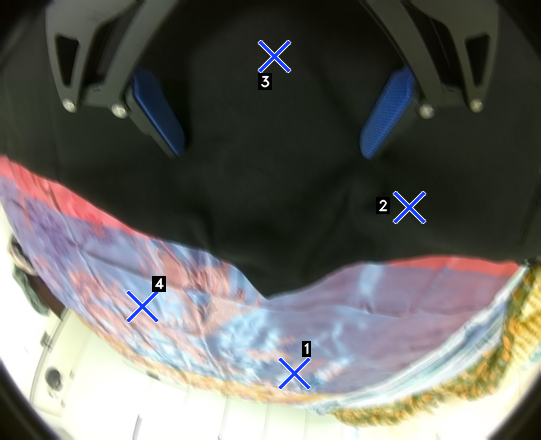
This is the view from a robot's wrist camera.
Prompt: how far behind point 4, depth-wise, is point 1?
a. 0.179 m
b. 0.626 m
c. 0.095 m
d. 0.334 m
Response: c. 0.095 m

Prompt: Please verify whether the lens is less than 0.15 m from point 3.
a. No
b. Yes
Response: b. Yes

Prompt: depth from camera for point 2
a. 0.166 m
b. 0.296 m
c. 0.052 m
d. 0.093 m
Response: d. 0.093 m

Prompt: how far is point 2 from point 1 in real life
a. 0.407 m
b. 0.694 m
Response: a. 0.407 m

